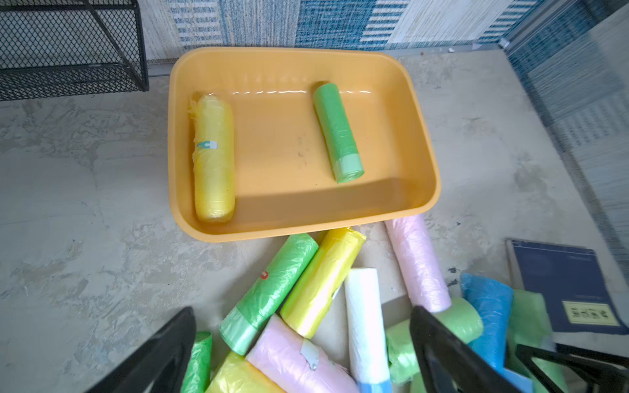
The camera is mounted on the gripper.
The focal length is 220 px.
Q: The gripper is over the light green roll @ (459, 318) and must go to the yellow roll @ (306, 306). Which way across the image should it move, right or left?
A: left
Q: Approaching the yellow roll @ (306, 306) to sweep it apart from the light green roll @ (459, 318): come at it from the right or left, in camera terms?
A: right
